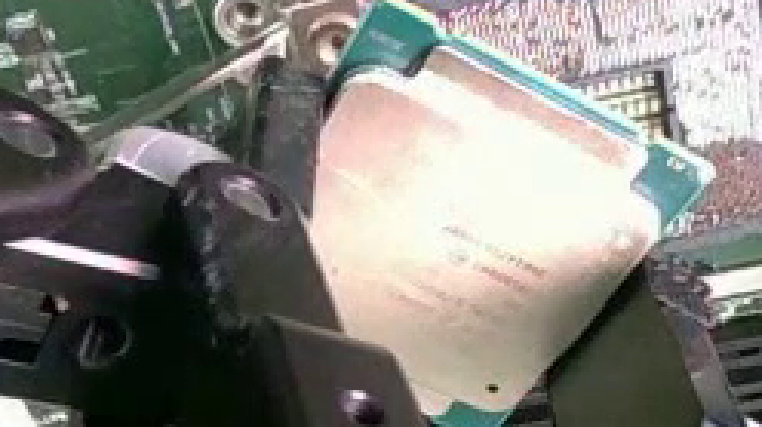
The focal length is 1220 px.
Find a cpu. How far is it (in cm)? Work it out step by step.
Location: (493, 213)
Edges: (330, 79), (597, 315)
Apparent span = sqrt((597 - 330)**2 + (315 - 79)**2) = 356 px
Real span ~ 4.4 cm
Depth = focal length * real span / apparent span = 1220 * 4.4 / 356 = 15.1 cm
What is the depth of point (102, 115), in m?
0.19
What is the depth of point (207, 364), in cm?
9.8
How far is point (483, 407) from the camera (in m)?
0.16
